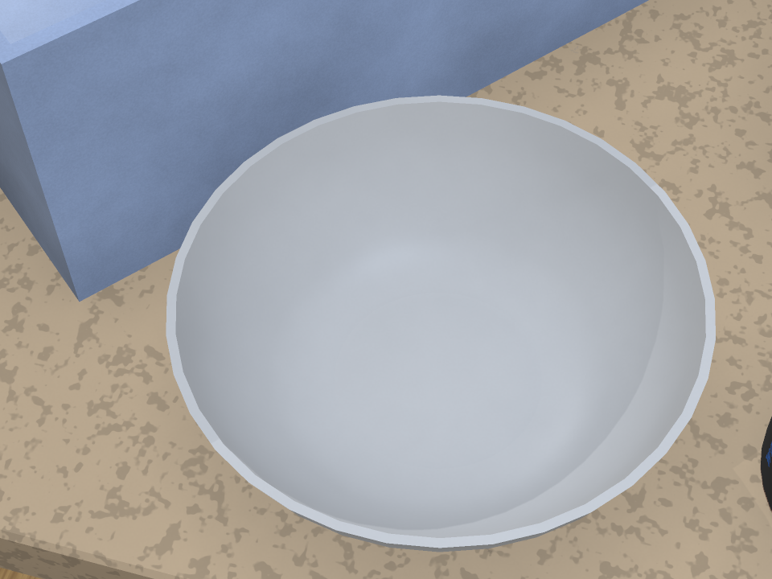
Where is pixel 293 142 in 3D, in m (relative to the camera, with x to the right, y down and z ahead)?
(-0.031, -0.050, 0.500)

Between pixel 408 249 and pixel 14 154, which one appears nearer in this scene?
pixel 14 154

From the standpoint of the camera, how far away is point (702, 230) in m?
0.537

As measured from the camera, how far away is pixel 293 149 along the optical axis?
501 mm

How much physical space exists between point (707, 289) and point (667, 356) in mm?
25

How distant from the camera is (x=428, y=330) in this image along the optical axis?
0.508 m

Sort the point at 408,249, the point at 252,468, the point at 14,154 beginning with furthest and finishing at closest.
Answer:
the point at 408,249 > the point at 14,154 > the point at 252,468

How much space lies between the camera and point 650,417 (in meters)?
0.457

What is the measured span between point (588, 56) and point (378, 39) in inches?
4.27

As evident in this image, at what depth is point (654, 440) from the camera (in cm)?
44.0

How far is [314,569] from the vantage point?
0.461m

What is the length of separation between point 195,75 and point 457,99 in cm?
9.2

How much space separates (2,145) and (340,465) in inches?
6.22

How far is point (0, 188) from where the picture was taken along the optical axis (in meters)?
0.554

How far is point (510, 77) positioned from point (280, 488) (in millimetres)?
219

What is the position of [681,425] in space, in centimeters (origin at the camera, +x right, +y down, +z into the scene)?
(8.7, 4.0, 43.1)

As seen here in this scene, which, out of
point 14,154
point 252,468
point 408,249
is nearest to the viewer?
point 252,468

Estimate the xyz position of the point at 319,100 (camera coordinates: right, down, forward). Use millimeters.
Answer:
(-24, -68, 524)

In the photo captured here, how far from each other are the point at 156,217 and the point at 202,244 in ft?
0.144

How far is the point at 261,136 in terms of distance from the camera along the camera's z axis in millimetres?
519

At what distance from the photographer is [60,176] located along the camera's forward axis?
473 millimetres

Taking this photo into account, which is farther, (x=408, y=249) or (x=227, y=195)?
(x=408, y=249)
